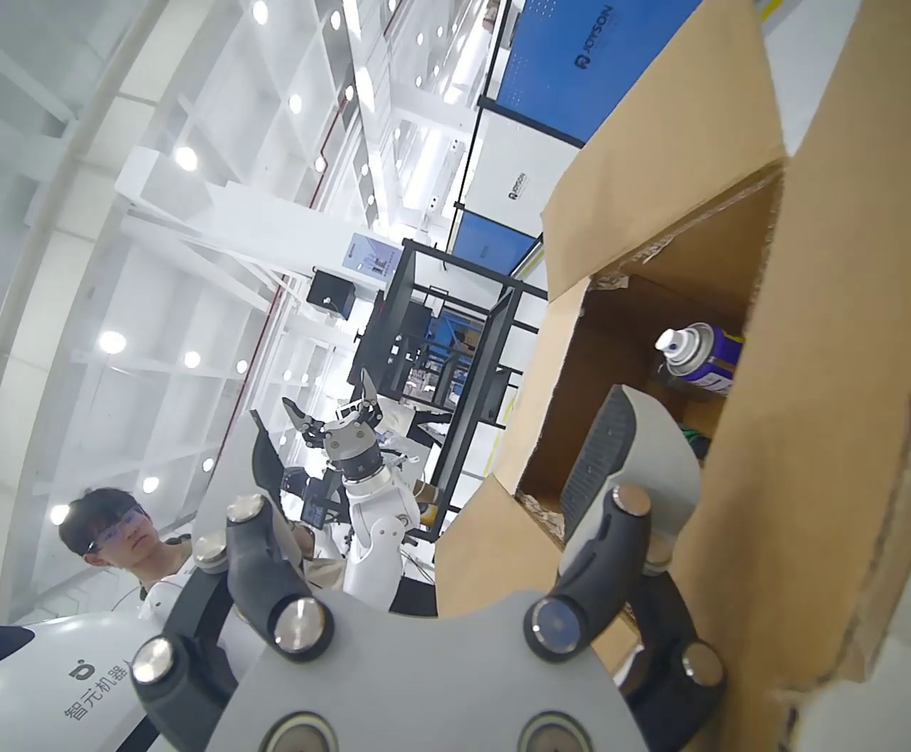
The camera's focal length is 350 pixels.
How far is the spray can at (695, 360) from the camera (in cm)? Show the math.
Physical size ≈ 4.6 cm
Edges: (687, 382), (709, 324)
Size in pixels = sqrt((709 - 687)^2 + (382 - 324)^2) = 62 px
Depth = focal length * physical size / size in pixels = 350 * 4.6 / 62 = 26.0 cm
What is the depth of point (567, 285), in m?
0.396
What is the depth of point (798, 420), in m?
0.115
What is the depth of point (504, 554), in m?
0.283
